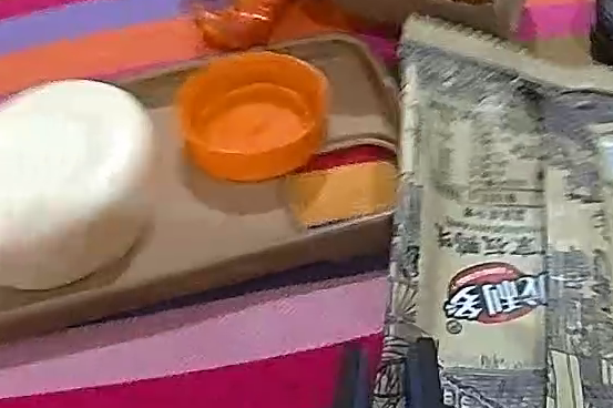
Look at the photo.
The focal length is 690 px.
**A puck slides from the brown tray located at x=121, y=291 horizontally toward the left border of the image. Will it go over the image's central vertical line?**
no

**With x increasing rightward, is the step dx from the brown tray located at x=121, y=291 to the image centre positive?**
yes

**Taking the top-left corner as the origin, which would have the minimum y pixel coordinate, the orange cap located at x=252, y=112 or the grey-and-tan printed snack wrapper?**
the orange cap

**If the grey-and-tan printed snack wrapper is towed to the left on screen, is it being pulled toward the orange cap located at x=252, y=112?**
yes

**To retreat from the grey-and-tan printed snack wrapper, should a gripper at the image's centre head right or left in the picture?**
left

